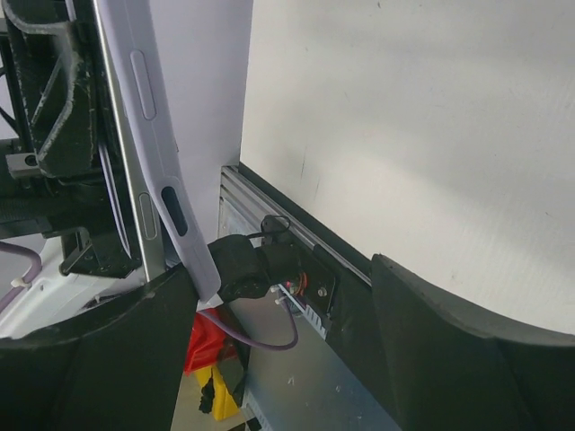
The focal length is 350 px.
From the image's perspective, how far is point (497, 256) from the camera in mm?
294

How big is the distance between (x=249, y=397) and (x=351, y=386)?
400 mm

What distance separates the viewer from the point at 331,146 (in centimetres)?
45.5

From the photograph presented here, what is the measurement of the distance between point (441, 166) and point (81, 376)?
32.9cm

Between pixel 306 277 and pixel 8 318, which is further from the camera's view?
pixel 306 277

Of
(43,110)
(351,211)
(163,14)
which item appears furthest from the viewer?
(163,14)

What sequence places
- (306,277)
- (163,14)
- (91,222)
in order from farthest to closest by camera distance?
(163,14), (306,277), (91,222)

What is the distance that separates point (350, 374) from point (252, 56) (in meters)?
0.525

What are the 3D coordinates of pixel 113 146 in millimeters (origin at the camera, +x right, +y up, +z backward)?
(-75, 32, -150)

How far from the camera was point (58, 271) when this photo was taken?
0.981ft

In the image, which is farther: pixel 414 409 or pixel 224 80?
pixel 224 80

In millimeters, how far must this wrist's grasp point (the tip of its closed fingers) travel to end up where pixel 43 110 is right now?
129

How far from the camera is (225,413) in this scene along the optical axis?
2.283 meters

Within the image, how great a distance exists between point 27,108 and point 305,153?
0.371m

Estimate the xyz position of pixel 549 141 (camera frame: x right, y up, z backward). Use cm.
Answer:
(19.0, 5.7, -25.2)

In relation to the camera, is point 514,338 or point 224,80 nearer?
point 514,338

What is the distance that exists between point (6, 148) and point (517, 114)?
1.173ft

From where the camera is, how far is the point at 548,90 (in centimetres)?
24.9

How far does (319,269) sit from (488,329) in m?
0.430

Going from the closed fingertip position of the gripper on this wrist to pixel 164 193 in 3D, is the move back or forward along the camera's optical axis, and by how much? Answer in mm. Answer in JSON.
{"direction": "back", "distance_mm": 42}

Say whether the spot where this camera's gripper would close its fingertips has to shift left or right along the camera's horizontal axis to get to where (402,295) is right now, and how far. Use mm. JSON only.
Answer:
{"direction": "right", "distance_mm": 37}

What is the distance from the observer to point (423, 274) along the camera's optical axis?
360mm

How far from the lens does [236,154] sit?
765mm

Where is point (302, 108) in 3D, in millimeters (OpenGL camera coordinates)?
(20, 159, -497)

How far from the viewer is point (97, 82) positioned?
0.389 feet

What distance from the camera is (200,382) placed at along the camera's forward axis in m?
2.590

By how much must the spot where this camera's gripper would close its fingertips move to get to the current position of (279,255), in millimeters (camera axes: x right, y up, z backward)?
(-11, -34, -369)
